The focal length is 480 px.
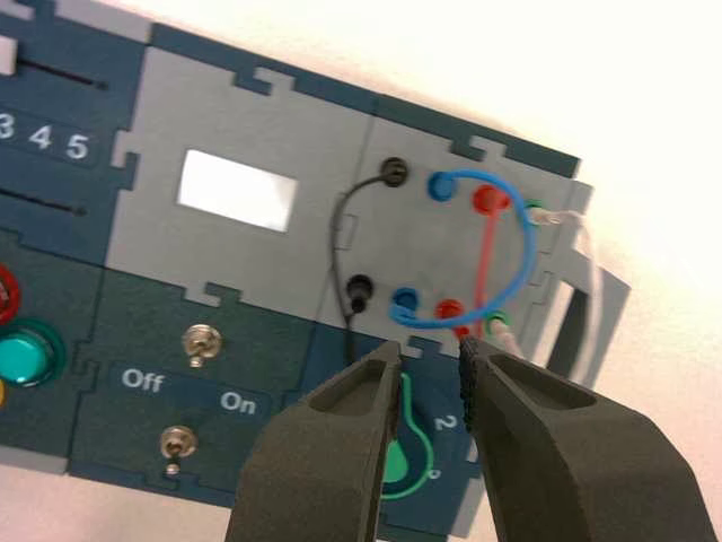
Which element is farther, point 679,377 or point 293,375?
point 679,377

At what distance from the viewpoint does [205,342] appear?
233 mm

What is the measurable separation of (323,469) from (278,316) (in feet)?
0.543

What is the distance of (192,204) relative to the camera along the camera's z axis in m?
0.224

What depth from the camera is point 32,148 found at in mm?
218

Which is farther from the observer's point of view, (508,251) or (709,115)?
(709,115)

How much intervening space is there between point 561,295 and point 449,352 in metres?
0.079

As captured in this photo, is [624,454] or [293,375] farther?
[293,375]

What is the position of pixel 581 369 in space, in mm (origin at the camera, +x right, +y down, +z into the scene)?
(115, 51, 239)

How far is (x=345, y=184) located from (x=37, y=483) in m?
0.311

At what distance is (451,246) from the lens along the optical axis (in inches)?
8.92

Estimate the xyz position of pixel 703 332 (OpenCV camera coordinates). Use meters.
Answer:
(0.247, 0.045, 0.324)

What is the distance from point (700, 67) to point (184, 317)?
341 millimetres

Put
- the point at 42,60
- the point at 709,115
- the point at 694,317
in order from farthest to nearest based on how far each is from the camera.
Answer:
the point at 694,317 → the point at 709,115 → the point at 42,60

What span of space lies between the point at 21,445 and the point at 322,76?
22.7 centimetres

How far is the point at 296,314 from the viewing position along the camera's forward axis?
0.233m

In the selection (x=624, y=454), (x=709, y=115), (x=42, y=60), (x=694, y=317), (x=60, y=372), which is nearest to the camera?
(x=624, y=454)

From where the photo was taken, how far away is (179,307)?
23.2 centimetres

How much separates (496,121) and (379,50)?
0.275 feet

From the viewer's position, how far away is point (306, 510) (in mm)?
70

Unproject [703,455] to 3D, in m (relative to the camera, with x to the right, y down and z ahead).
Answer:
(0.263, 0.143, 0.345)

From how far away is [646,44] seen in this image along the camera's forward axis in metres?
0.284

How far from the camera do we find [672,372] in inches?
13.00
